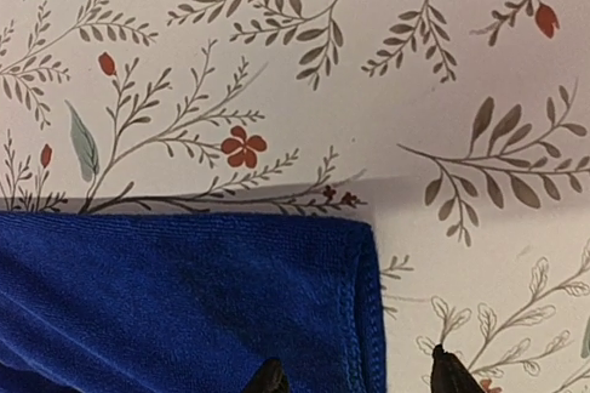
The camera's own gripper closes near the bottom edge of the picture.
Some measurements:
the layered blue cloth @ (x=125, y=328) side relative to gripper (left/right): left
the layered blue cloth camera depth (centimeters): 14.0
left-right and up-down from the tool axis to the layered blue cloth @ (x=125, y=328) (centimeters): left: 9.4 and down: 3.3
